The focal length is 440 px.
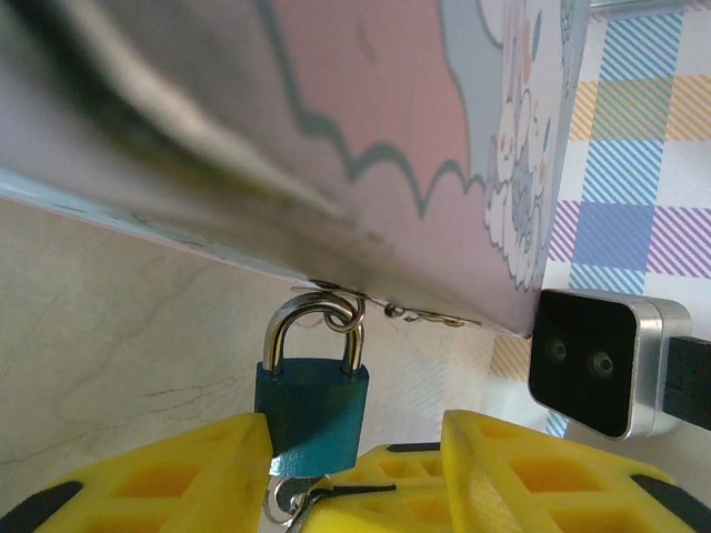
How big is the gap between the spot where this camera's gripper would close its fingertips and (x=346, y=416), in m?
0.004

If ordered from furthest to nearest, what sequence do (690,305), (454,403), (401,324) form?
(690,305)
(454,403)
(401,324)

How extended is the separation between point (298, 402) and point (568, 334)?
102 mm

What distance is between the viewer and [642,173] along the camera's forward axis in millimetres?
578

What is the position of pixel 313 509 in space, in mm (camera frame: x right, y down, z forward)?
(-8, 58, 104)

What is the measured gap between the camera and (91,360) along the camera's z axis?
0.293ft

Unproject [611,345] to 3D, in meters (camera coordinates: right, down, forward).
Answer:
(0.081, 0.024, 0.133)

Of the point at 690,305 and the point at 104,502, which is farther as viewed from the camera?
the point at 690,305

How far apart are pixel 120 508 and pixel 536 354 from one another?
141 millimetres

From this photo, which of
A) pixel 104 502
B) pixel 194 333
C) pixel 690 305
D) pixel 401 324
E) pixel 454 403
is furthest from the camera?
pixel 690 305

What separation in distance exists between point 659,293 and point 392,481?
582mm

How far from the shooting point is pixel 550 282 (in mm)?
614

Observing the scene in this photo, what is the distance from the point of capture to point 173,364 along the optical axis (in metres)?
0.11

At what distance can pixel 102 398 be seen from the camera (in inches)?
3.66

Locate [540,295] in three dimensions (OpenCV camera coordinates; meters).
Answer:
(0.068, 0.010, 0.155)

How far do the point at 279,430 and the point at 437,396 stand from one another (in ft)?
0.90

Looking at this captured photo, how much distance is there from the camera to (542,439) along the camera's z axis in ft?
0.24

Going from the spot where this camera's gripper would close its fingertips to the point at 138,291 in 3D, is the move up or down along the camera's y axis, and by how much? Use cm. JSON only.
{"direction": "up", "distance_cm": 3.0}

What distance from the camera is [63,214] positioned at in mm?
81

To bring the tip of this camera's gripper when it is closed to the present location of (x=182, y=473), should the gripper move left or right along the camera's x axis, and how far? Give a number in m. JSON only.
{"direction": "left", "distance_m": 0.028}

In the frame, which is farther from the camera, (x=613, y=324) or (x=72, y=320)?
(x=613, y=324)

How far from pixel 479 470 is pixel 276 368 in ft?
0.15

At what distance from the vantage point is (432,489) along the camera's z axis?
0.378 feet

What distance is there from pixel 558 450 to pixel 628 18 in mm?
752

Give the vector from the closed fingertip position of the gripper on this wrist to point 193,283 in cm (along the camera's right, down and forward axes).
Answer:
(-4.0, -3.1, 1.8)

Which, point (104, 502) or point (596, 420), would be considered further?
point (596, 420)

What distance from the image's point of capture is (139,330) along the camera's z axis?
9.9 cm
